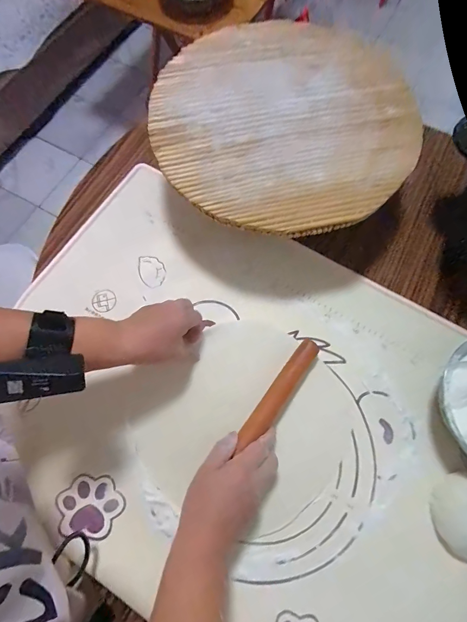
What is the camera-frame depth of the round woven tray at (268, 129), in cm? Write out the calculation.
Edges: (147, 129), (424, 129)
True size across the line of sight ≈ 37.7 cm
Size in pixels = 424 − 147 = 277 px
Focal length ≈ 320 px
Distance = focal length × true size ÷ size in pixels = 320 × 37.7 ÷ 277 = 43.6 cm
